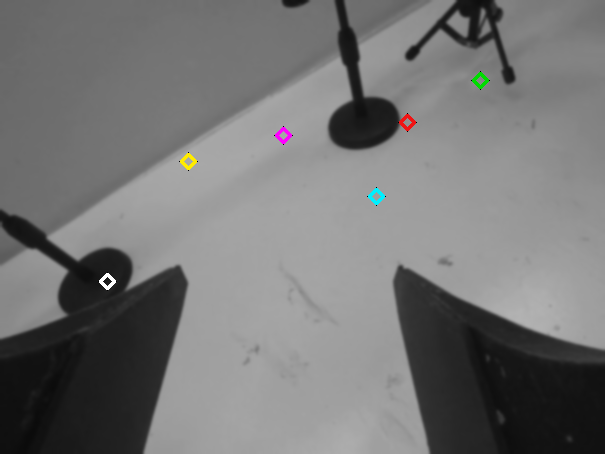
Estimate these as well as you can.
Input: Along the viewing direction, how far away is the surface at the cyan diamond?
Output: 487 millimetres.
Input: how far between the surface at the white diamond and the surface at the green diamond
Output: 628 millimetres.
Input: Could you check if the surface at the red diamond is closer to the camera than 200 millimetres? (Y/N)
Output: N.
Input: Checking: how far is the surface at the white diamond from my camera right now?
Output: 510 millimetres.
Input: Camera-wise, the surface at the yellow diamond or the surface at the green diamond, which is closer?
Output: The surface at the green diamond.
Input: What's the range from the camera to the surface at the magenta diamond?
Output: 622 millimetres.
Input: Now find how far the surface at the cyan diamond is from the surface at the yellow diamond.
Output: 353 millimetres.
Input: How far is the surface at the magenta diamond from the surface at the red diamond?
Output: 203 millimetres.
